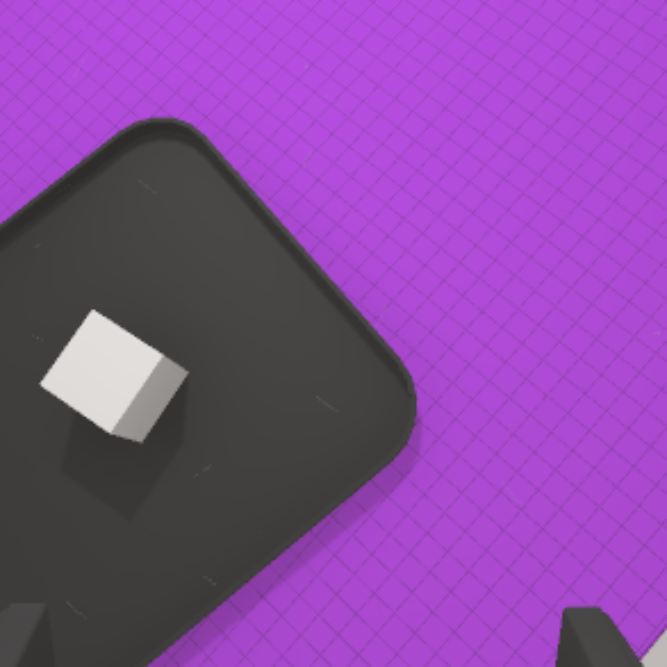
### My fingers vs the tray near 78,499: how far apart, left to right in mm?
111 to the left

### Compute the x-y correction (gripper frame, no approach) needed to point the gripper at the surface at 620,185. I need it in mm.
155 to the right, 40 up

### The cube near 114,379 is how far from the camera in mm? Just the number.
329

### If the gripper moves 100 mm in the direction it points, is it still short of the tray near 78,499, or not? (Y/N)
Y

